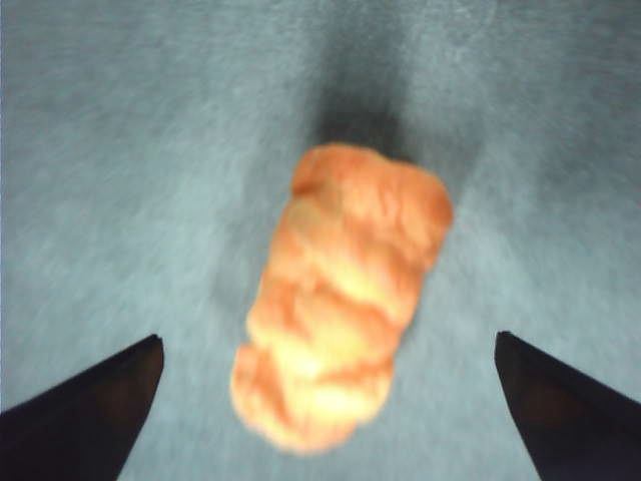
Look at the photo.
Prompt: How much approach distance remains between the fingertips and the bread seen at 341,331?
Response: 1.9 centimeters

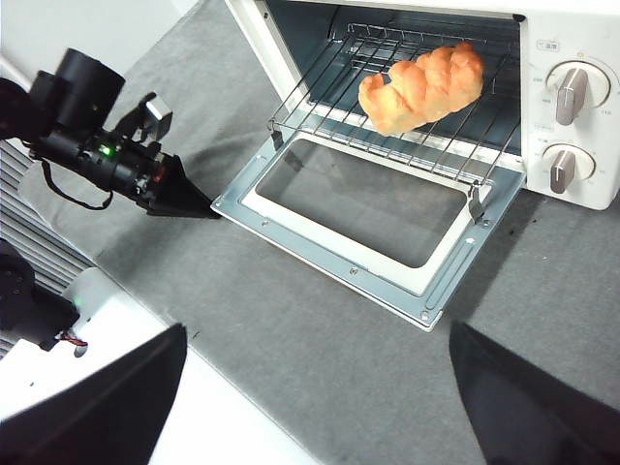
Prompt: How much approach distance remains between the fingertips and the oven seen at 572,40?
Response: 16.9 centimeters

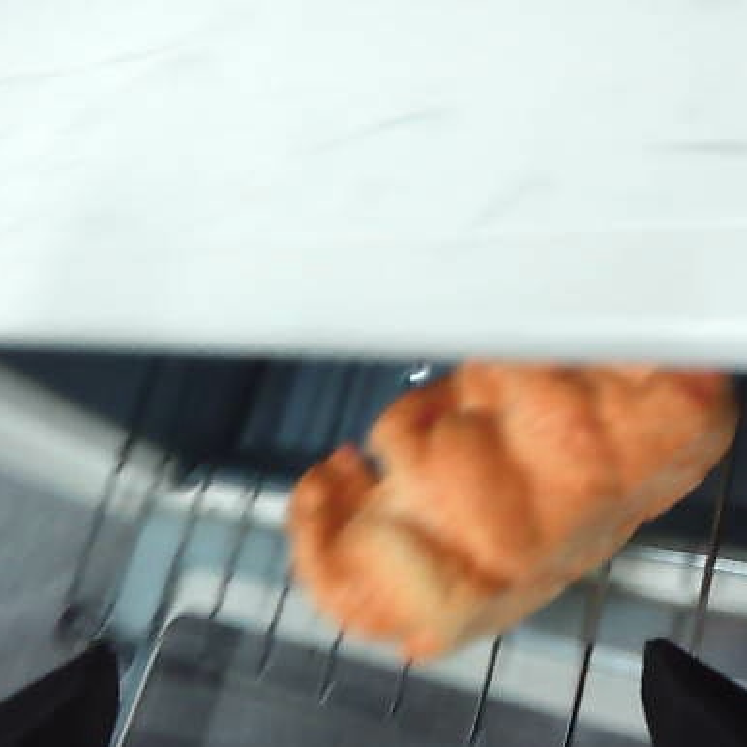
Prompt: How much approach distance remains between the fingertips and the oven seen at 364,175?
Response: 1.4 centimeters

